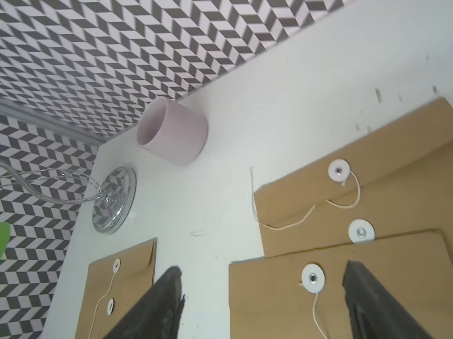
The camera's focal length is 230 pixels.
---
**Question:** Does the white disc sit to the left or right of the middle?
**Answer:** Right

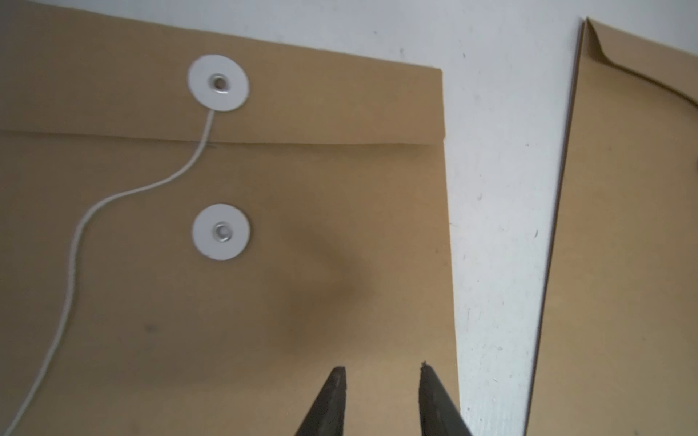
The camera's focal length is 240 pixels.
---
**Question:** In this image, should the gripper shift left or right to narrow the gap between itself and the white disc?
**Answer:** Left

